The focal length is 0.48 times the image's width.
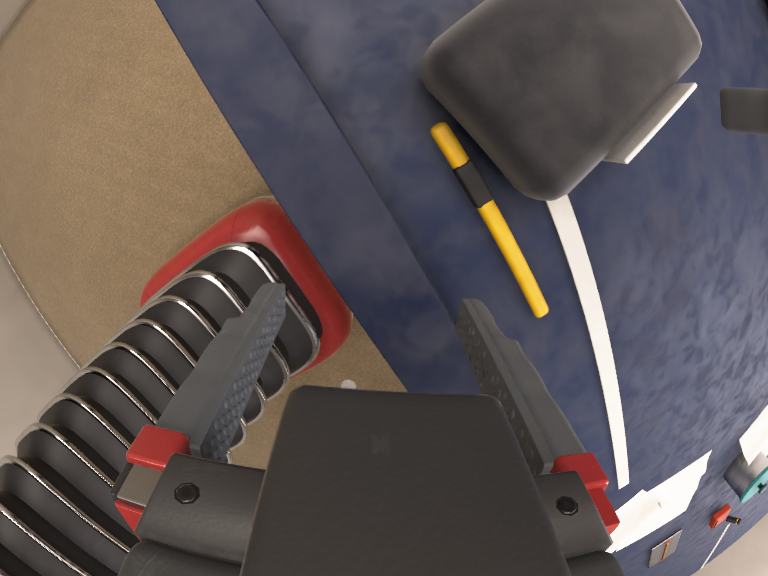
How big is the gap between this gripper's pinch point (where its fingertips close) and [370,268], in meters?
0.085

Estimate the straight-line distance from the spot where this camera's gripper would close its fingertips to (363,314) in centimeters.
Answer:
9.5

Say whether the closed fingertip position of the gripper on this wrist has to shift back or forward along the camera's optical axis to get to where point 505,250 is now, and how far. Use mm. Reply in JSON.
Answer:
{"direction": "forward", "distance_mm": 98}

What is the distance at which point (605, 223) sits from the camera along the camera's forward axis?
0.889ft

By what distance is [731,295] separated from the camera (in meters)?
0.311

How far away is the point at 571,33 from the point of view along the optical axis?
0.533ft

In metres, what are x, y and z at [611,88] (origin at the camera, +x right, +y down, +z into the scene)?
(0.143, -0.126, 0.175)

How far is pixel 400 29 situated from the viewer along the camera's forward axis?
211 millimetres

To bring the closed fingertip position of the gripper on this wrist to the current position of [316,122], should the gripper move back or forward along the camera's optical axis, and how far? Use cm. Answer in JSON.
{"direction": "forward", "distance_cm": 4.3}

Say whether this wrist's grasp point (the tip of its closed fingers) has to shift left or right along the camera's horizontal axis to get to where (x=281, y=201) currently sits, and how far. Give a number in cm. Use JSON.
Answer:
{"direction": "left", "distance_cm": 6.2}

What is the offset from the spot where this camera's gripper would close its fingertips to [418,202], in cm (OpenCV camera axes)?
(3.0, -7.1, 9.1)

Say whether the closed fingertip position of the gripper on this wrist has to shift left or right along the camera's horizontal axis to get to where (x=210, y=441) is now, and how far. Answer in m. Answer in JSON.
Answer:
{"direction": "left", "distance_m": 0.037}

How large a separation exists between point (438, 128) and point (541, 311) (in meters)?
0.170

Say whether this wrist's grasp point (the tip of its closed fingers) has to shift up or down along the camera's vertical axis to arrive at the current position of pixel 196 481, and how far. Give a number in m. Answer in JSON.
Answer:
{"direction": "down", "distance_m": 0.025}

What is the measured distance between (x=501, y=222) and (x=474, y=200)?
27 mm

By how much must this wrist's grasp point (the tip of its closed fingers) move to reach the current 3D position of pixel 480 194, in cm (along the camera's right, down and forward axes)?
(7.4, -7.5, 8.0)

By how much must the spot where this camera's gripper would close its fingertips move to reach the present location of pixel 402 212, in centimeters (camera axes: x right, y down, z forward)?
(1.9, -6.4, 9.3)

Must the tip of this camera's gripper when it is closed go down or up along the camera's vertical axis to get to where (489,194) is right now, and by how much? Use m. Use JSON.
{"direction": "up", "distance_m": 0.076}

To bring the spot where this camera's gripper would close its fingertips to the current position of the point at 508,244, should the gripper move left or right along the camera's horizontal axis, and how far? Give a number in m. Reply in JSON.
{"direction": "right", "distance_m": 0.099}
